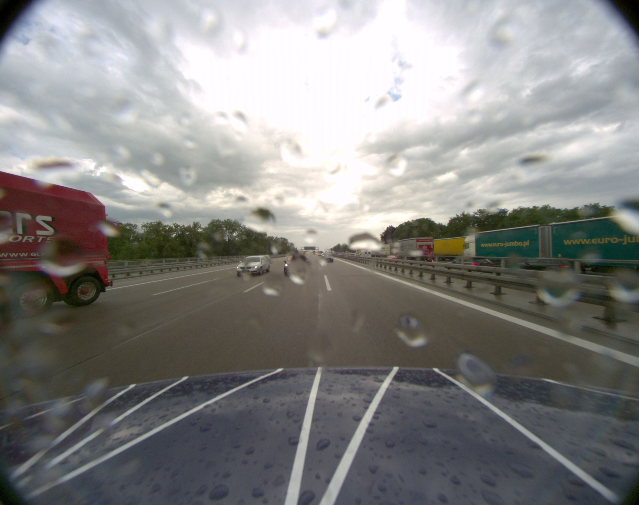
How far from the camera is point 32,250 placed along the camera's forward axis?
6200 millimetres

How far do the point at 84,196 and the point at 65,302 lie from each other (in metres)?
3.74

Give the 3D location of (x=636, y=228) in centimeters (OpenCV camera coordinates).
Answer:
(1867, -155, 1328)

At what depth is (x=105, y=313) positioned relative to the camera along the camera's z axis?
6966mm

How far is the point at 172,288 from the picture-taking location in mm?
12063

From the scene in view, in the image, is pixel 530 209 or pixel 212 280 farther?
pixel 530 209

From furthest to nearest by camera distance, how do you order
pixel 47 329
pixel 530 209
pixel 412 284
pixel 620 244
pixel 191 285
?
pixel 530 209, pixel 620 244, pixel 191 285, pixel 412 284, pixel 47 329

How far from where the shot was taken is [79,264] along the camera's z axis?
7.37 meters

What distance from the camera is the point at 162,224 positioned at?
65.6 meters

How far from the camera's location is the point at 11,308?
18.7 ft

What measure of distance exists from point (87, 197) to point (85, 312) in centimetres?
415

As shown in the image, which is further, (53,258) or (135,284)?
(135,284)

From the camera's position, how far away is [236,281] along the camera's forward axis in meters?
13.8

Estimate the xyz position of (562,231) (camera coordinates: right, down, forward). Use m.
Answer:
(18.69, -1.81, 17.36)

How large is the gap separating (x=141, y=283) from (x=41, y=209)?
9.42 m

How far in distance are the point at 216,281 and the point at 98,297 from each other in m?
6.64

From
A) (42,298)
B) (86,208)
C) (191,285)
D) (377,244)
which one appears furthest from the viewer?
(377,244)

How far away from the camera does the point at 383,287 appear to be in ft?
33.3

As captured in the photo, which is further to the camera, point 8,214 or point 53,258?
point 53,258

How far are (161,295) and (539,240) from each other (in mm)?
27535

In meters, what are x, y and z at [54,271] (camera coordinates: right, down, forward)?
(-7.90, 0.50, 6.65)

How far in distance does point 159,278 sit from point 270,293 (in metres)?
13.7

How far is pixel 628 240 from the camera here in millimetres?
13622
